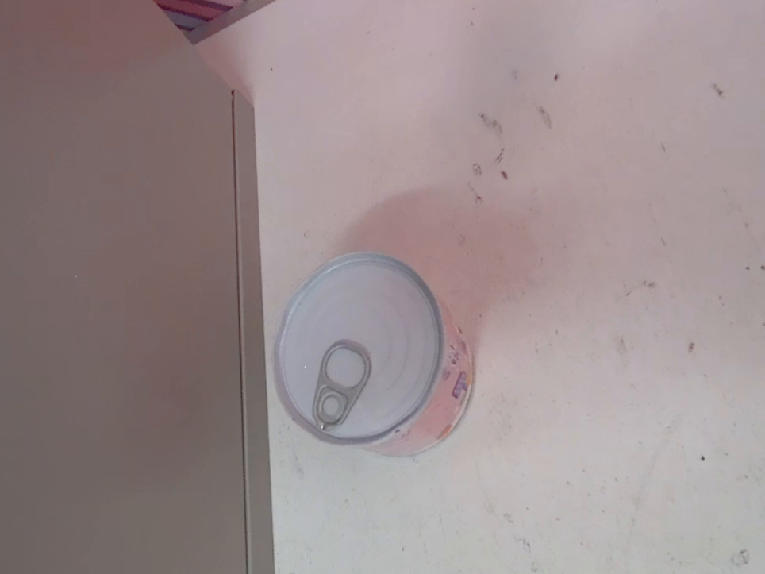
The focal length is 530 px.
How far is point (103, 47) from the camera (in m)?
0.24
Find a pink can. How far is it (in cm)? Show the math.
Location: (372, 353)
Endpoints: (353, 445), (399, 260)
Apparent span = sqrt((399 - 353)^2 + (445 - 260)^2) = 191 px
True span ≈ 7.1 cm
Distance from the camera = focal length * true span / apparent span = 530 * 7.1 / 191 = 19.7 cm
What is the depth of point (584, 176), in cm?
25.7
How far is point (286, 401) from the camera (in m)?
0.22
